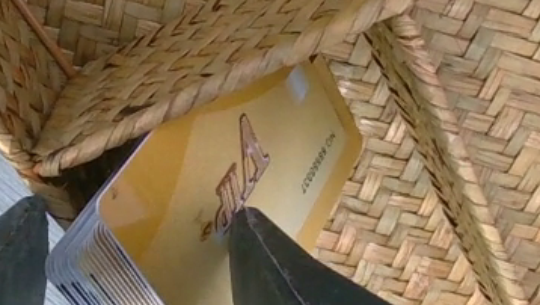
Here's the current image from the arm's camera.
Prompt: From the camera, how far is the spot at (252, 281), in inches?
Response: Roughly 4.3in

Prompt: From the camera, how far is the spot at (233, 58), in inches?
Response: Roughly 5.4in

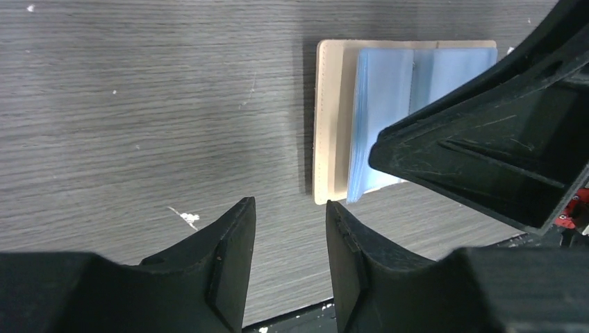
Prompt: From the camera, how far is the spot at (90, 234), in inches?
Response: Roughly 6.7in

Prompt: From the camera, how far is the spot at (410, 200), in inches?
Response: Roughly 9.9in

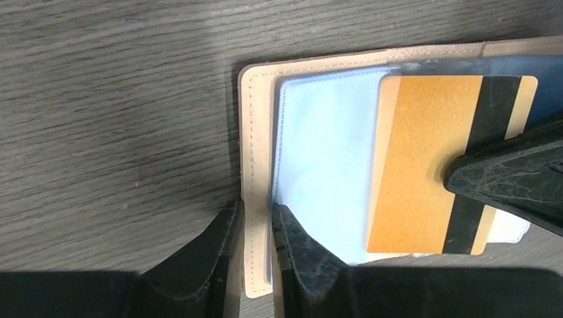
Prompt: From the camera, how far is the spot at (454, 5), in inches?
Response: Roughly 6.0in

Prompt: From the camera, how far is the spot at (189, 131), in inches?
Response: Roughly 5.1in

